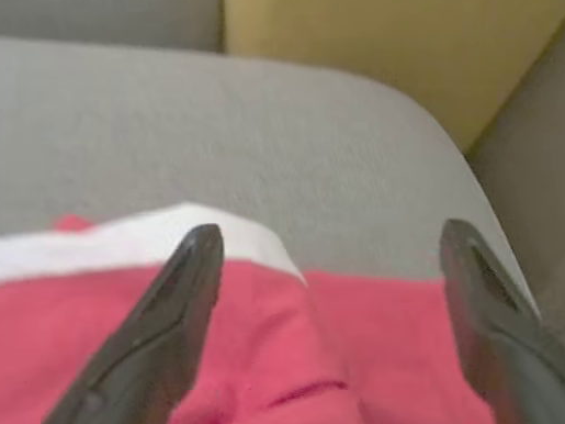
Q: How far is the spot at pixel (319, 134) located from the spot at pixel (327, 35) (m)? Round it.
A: 0.14
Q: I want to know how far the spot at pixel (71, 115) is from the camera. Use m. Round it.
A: 0.32
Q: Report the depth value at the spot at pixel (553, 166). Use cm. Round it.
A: 56
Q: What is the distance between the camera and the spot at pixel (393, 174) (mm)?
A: 357
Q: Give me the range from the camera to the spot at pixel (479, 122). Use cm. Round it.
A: 56
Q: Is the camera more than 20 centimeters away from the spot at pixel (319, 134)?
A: yes
